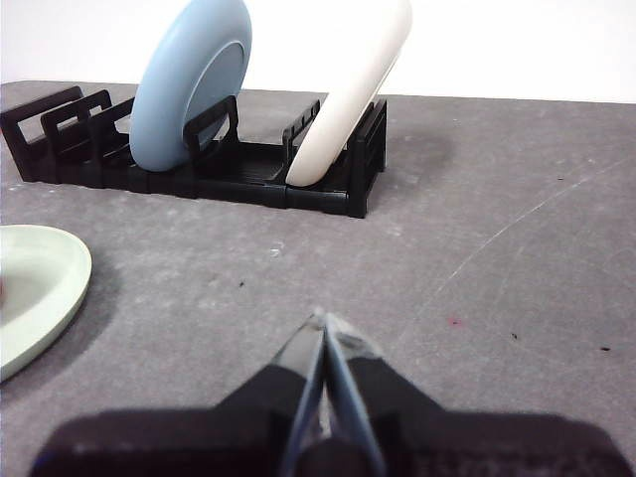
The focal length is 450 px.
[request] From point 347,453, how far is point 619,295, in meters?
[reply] roughly 0.30 metres
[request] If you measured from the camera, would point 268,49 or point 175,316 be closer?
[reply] That's point 175,316.
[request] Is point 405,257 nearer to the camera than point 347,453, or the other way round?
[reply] It's point 347,453.
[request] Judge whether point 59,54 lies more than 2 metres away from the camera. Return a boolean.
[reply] False
